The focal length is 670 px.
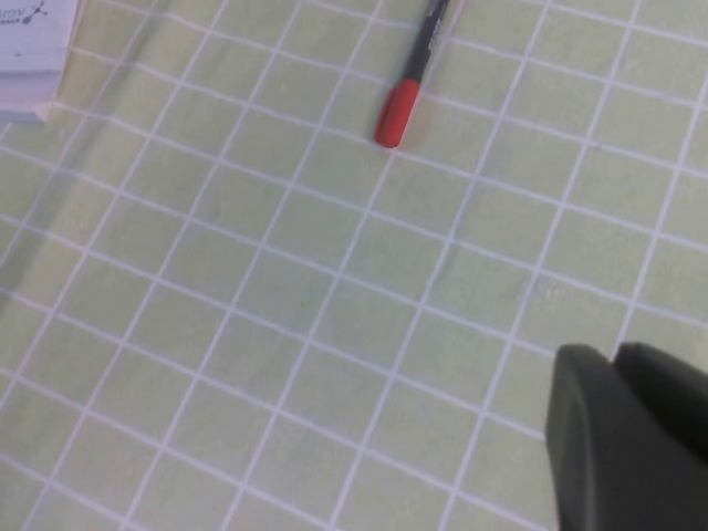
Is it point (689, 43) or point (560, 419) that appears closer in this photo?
point (560, 419)

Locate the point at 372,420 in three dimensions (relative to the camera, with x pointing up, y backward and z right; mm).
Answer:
(-74, -332, 13)

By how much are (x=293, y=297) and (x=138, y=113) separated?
0.156m

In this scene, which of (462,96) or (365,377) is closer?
(365,377)

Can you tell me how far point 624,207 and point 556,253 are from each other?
1.67 inches

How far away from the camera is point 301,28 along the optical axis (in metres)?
0.411

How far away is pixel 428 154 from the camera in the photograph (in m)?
0.372

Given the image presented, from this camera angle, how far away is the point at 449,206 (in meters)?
0.361

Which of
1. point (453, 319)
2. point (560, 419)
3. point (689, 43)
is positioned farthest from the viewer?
point (689, 43)

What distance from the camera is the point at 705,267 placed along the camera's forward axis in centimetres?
33.1

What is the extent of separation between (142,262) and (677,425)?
33.1 centimetres

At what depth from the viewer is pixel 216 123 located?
0.399 meters

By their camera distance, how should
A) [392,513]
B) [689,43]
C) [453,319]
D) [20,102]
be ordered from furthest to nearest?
[20,102], [689,43], [453,319], [392,513]

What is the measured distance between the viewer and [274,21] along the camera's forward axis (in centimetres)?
41.6

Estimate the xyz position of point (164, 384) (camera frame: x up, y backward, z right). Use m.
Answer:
(-0.059, -0.354, -0.095)

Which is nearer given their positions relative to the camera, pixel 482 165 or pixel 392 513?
pixel 392 513

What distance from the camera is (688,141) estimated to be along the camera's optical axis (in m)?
0.353

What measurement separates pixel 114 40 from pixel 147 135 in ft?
0.249

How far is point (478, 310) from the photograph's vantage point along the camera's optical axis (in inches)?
13.44

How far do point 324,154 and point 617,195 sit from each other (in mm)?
159

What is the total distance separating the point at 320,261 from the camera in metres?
0.362

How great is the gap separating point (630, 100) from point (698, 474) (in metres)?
0.334

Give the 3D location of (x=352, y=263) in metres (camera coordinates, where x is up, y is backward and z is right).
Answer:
(0.005, -0.359, 0.004)
